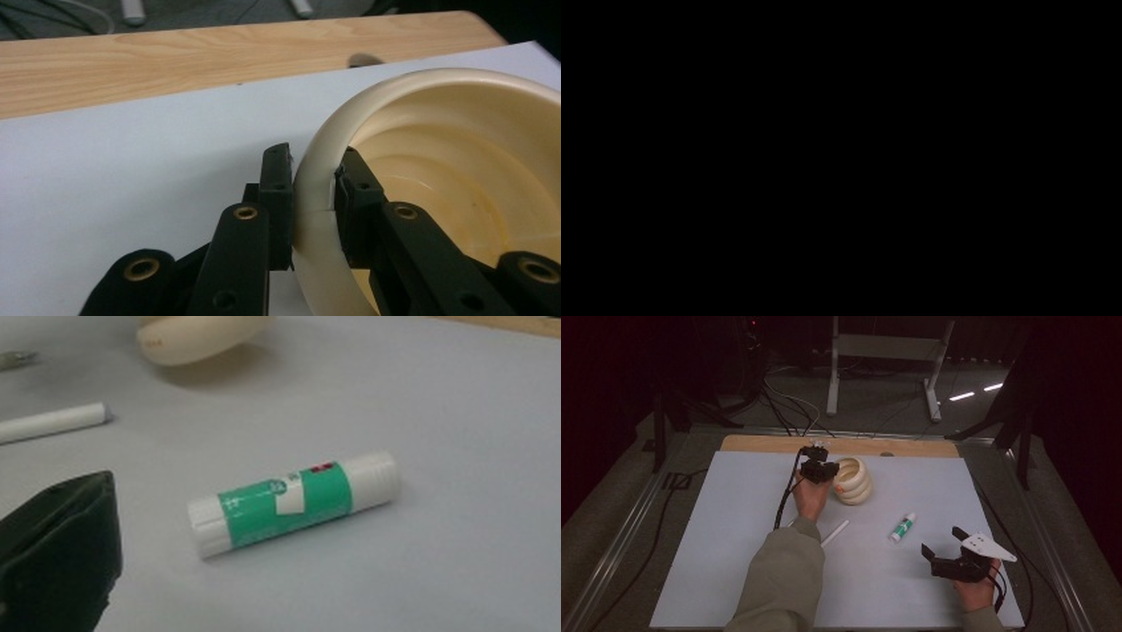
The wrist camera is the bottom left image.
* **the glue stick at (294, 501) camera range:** 196 mm.
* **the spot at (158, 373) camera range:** 330 mm.
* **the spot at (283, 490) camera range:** 196 mm.
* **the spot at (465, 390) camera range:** 296 mm.
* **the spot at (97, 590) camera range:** 77 mm.
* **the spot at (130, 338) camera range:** 379 mm.
